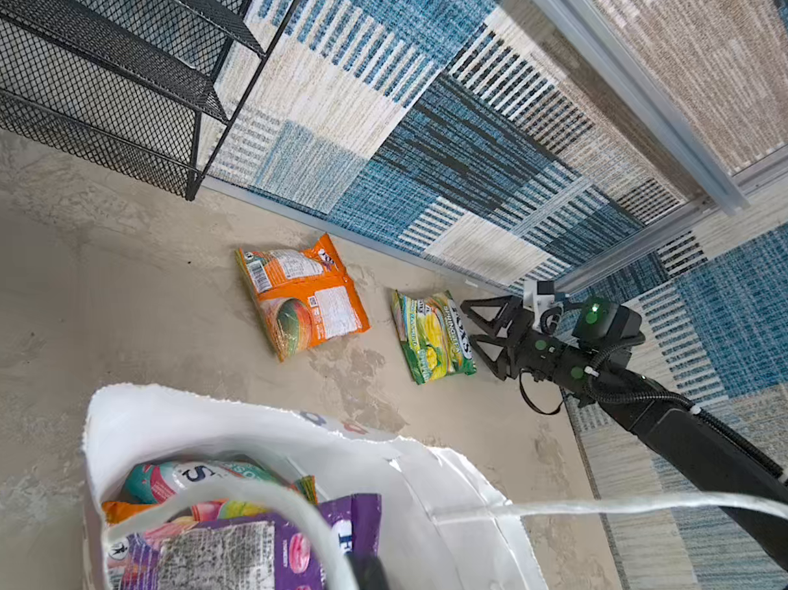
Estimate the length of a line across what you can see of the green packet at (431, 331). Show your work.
Physical size ≈ 11.6 cm
Edge pixels: (422, 298), (443, 376)
Apparent size = √((443 - 422)² + (376 - 298)²) = 81 px
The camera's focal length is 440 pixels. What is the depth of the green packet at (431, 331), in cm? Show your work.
Distance = focal length · physical size / apparent size = 440 · 11.6 / 81 = 63.0 cm
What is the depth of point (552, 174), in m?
0.684
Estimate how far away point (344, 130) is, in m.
0.568
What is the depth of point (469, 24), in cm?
47.3
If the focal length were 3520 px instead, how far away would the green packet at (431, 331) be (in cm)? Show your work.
Distance = focal length · physical size / apparent size = 3520 · 11.6 / 81 = 504.1 cm
